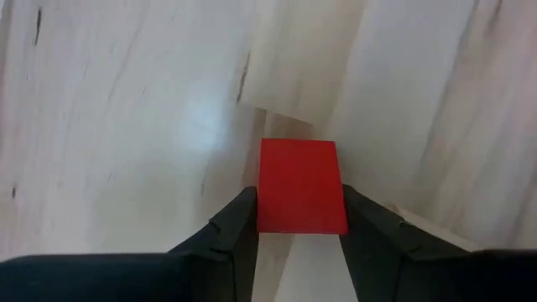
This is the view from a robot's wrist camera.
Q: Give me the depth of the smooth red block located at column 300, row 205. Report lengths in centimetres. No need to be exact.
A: Its depth is about 9 centimetres.
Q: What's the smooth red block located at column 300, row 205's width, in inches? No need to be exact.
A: About 1 inch, judging by the image.
